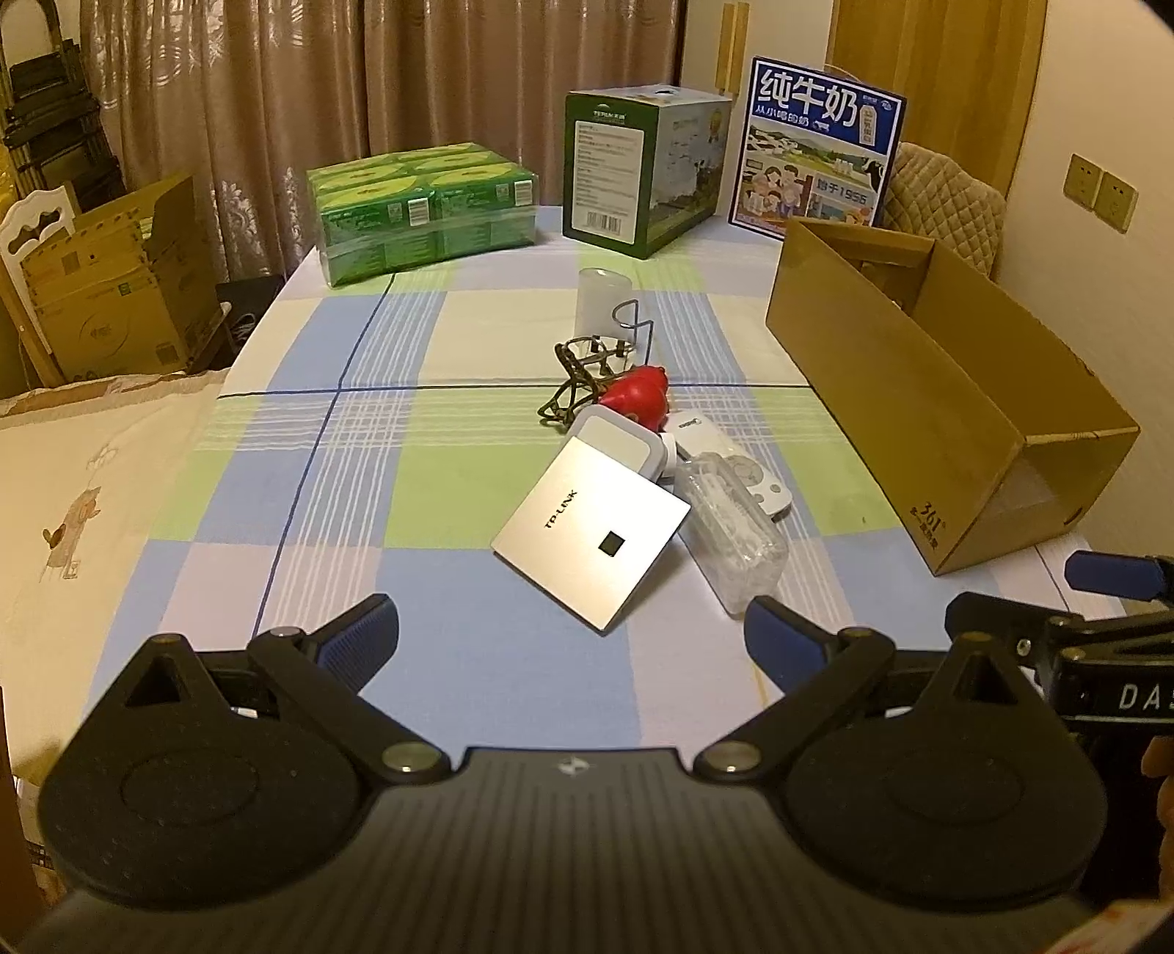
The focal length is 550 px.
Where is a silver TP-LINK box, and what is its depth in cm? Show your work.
Pixel: (591, 530)
Opposite edges: (546, 592), (630, 469)
Apparent span = √((630 − 546)² + (592 − 469)²) = 149 px
True span ≈ 8.8 cm
Distance from the camera = focal length × true span / apparent span = 550 × 8.8 / 149 = 32.5 cm
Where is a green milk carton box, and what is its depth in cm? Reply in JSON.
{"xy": [646, 169], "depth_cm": 57.6}
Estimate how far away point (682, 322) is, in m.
0.555
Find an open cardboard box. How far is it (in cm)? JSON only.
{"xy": [947, 412], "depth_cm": 30.4}
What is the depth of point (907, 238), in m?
0.489
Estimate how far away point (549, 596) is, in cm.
31.5
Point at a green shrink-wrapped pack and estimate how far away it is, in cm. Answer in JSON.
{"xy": [426, 210], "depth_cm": 56.8}
